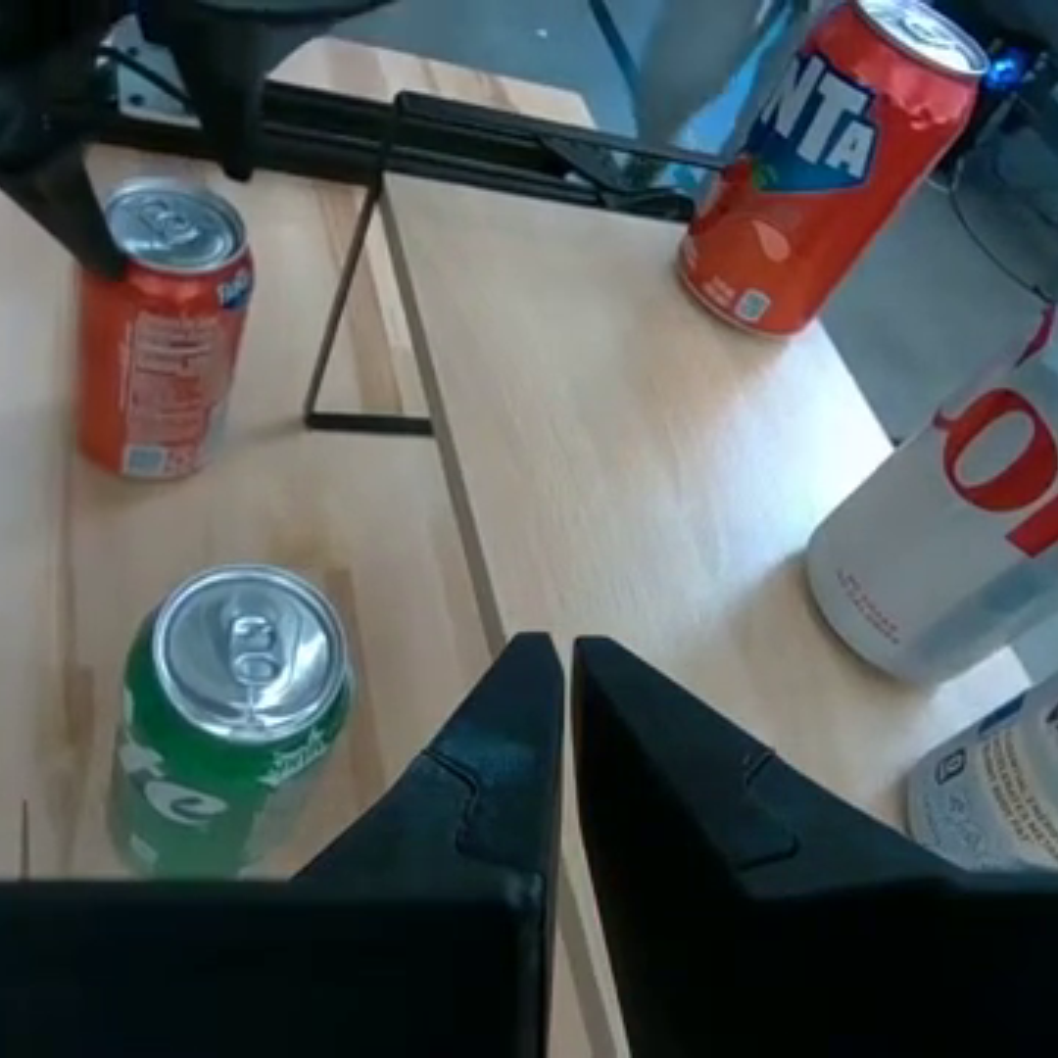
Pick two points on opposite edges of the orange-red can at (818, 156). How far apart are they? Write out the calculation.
Physical size ≈ 6.0 cm
Endpoints: (758, 117), (895, 208)
Size in pixels = √((895 − 758)² + (208 − 117)²) = 164 px
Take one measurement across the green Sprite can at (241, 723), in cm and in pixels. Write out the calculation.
Physical size ≈ 5.6 cm
Endpoints: (126, 710), (336, 735)
Size in pixels = √((336 − 126)² + (735 − 710)²) = 211 px
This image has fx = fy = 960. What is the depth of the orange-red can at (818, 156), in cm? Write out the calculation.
Depth = focal length × physical size ÷ size in pixels = 960 × 6.0 ÷ 164 = 35.1 cm
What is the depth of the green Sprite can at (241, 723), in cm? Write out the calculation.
Depth = focal length × physical size ÷ size in pixels = 960 × 5.6 ÷ 211 = 25.5 cm
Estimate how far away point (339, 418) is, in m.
0.489
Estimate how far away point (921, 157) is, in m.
0.334
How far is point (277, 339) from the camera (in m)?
0.511
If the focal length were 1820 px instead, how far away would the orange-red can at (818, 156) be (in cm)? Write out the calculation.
Depth = focal length × physical size ÷ size in pixels = 1820 × 6.0 ÷ 164 = 66.6 cm
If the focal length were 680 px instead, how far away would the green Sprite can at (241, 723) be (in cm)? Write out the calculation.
Depth = focal length × physical size ÷ size in pixels = 680 × 5.6 ÷ 211 = 18.0 cm
